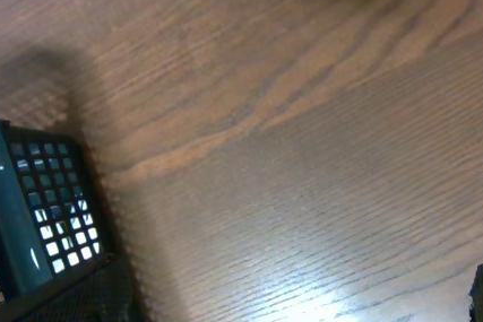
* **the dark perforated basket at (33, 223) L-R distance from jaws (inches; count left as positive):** +7
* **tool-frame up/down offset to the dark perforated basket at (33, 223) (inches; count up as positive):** -3
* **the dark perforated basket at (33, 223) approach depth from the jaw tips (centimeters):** 12
